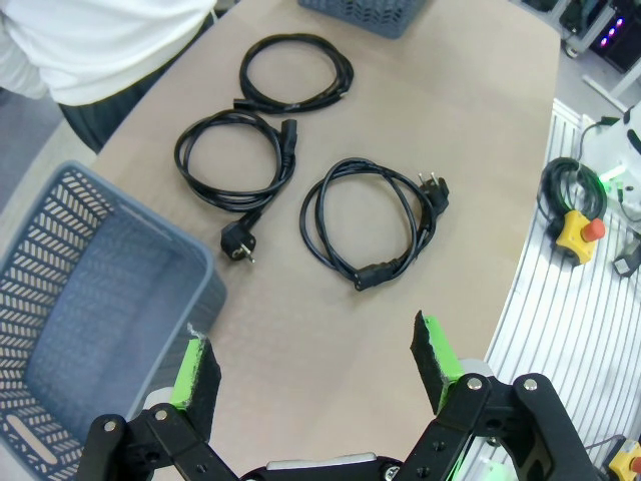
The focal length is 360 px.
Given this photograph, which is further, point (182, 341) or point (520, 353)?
point (520, 353)

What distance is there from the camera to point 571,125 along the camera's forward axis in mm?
709

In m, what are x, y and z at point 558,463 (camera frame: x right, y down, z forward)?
(0.055, 0.051, 0.061)

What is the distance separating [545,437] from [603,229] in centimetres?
64.3

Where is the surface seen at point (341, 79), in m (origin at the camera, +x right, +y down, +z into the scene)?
(0.027, -0.245, 0.499)

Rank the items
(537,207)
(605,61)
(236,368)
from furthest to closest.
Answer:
(605,61)
(537,207)
(236,368)

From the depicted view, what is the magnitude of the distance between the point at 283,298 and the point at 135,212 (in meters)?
0.190

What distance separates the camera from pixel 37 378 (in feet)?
1.166

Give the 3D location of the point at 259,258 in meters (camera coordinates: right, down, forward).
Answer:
(-0.075, 0.014, 0.428)

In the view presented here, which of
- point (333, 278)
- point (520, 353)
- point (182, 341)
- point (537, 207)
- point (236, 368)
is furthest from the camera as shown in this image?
point (537, 207)

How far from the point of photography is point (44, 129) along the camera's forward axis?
133.1 centimetres

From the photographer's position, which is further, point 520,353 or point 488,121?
point 520,353

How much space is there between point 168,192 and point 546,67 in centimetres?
71.9

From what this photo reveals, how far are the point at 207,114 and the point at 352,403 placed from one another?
427 mm

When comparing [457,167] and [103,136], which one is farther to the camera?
[103,136]

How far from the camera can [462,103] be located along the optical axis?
51.5 centimetres

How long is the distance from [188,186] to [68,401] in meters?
0.328

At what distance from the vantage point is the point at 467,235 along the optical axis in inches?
17.78

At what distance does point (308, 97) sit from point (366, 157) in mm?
127

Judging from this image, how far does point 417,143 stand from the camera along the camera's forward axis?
48.6cm

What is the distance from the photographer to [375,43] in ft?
1.772

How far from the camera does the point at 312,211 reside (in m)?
0.448

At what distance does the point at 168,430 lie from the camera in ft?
0.279
